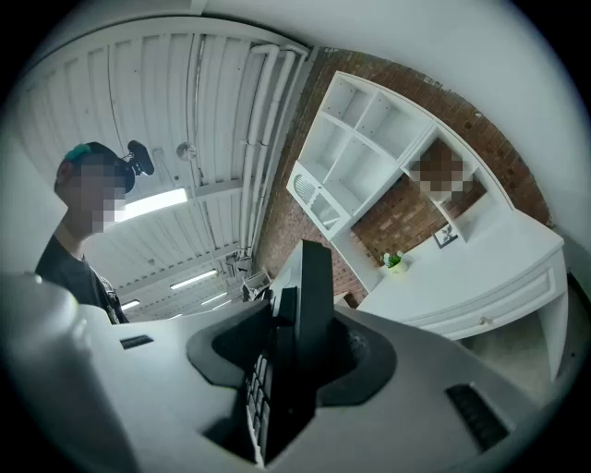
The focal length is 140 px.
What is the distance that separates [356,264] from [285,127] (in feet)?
5.39

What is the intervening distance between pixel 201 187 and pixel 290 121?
148.3cm

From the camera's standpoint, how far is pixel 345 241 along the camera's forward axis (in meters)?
1.14

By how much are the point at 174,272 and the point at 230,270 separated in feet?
5.66

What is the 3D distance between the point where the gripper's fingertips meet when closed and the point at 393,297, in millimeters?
837

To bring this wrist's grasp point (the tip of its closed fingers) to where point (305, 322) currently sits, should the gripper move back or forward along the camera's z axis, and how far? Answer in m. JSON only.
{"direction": "back", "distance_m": 0.034}

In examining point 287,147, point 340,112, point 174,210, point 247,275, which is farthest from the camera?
point 247,275

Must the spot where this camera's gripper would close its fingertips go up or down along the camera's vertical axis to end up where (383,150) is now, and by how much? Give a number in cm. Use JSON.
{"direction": "up", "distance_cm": 47.9}

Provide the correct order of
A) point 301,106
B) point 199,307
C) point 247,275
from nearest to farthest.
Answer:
point 301,106 → point 247,275 → point 199,307

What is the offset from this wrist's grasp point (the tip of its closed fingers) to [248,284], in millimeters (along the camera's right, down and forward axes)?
(-1119, 1205, 3124)

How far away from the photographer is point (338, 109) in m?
0.79

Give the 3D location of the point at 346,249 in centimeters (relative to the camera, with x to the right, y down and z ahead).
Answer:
(42.2, 13.7, 108.6)

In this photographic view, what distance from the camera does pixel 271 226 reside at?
8.471 ft

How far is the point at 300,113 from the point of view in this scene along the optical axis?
3.988ft

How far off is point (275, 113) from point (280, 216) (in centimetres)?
141.8

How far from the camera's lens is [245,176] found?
1669 mm

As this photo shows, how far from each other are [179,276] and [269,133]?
3.89 meters

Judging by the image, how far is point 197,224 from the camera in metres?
2.28

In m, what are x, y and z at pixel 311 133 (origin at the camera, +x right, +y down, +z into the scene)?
(0.125, -0.729, 0.894)

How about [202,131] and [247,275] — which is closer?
[202,131]

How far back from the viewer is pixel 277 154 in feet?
5.51

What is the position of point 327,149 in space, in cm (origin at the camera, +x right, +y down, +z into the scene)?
(28.0, -71.9, 107.8)

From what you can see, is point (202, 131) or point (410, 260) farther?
point (202, 131)

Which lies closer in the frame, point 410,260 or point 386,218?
point 410,260

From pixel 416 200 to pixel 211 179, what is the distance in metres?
2.35

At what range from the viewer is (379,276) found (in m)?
1.04

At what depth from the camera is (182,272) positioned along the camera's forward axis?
9.238 ft
